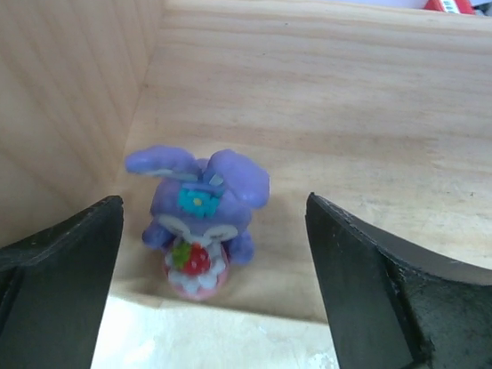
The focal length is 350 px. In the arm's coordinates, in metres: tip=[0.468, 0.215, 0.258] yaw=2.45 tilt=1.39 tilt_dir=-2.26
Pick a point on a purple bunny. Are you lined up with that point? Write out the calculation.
Purple bunny: pixel (205, 199)
Where the gripper would land if it went straight down: (212, 203)
Error right in the picture ≈ -0.001 m
Error up in the picture ≈ -0.011 m
Picture right, in the arm's axes = (cos(yaw), sin(yaw)) = (cos(2.45), sin(2.45)) = (-0.770, 0.638)
Picture up, in the arm's axes = (-sin(yaw), cos(yaw)) = (-0.638, -0.770)
Move = error right × picture right + error up × picture up = -0.001 × (-0.770, 0.638) + (-0.011) × (-0.638, -0.770) = (0.008, 0.008) m
Target = tip + move = (0.468, 0.215) + (0.008, 0.008) = (0.476, 0.223) m
Distance to move = √(0.008² + 0.008²) = 0.011 m
Lined up (within 0.02 m)? 0.011 < 0.02, so yes
